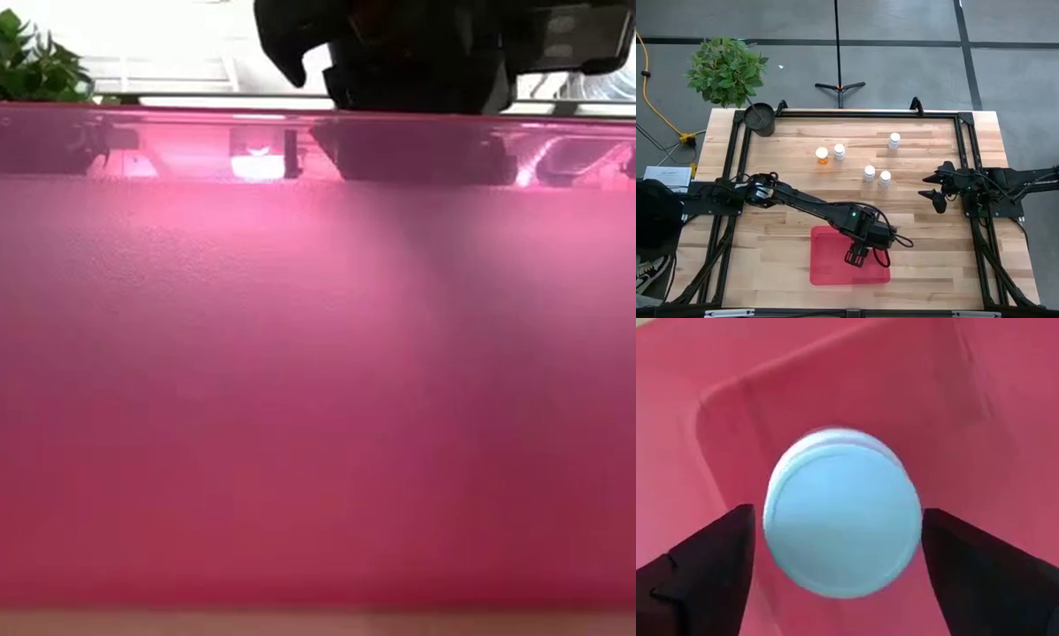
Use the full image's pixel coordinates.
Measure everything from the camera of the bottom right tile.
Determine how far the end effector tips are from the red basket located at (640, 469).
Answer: 7 centimetres
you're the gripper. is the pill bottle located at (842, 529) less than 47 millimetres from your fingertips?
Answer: Yes
